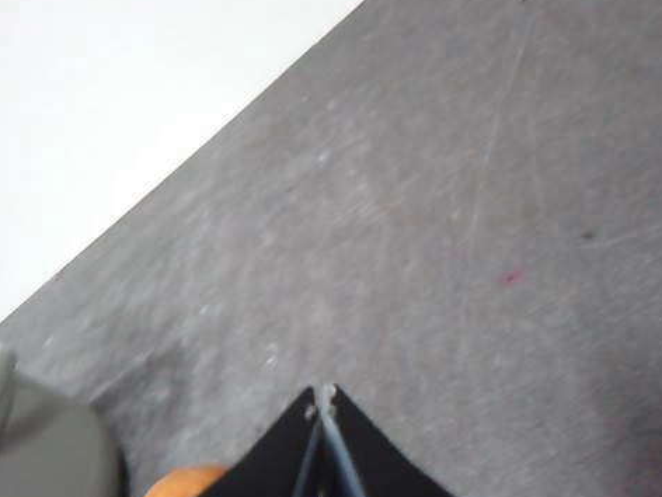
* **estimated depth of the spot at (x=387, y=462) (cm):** 9
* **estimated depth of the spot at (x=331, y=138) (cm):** 53
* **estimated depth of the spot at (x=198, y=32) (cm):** 74
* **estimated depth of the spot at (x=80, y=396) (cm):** 55
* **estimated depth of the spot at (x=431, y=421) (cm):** 27
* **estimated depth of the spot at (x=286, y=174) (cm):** 55
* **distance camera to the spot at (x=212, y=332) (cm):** 46
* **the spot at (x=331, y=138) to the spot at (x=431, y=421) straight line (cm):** 32
